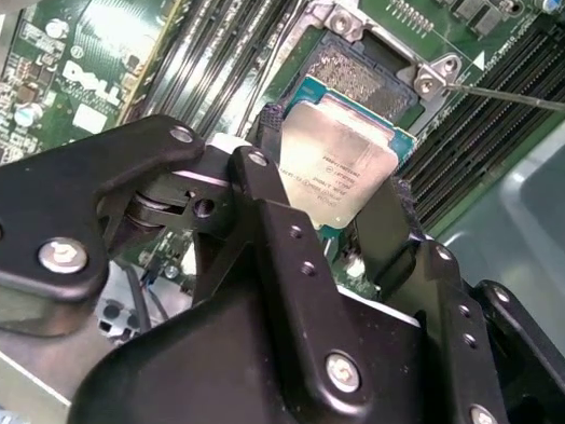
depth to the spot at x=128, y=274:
23.6 cm.
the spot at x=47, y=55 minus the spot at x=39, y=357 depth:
12.7 cm.
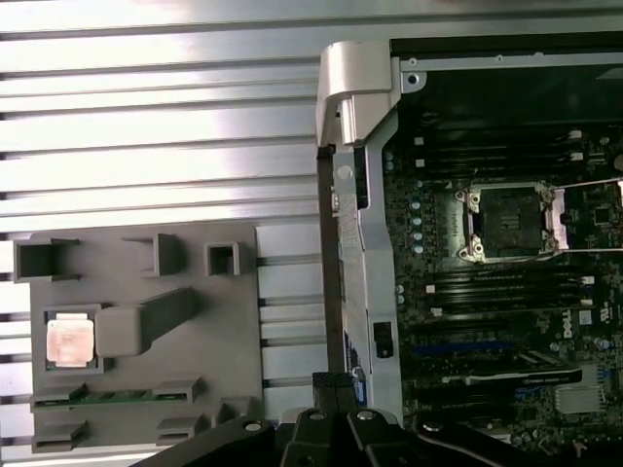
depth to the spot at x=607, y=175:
37.0 cm.
